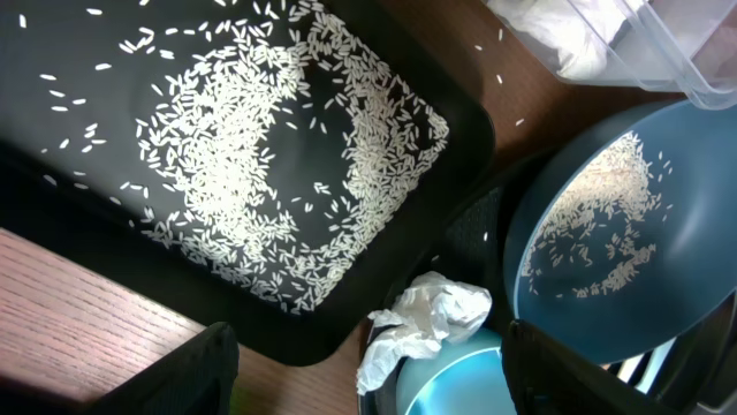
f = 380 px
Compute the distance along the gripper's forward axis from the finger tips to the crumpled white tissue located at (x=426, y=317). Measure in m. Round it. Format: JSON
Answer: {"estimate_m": 0.12}
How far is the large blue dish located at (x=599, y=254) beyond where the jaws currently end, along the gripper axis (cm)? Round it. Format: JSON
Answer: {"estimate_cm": 17}
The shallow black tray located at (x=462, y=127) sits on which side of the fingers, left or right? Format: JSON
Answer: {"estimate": "right"}
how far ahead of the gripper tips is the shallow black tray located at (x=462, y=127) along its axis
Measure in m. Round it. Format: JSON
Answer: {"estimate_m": 0.16}
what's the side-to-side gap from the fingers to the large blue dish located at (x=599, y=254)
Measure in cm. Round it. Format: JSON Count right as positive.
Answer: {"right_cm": 18}
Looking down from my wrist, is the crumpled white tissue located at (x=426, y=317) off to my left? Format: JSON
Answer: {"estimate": false}
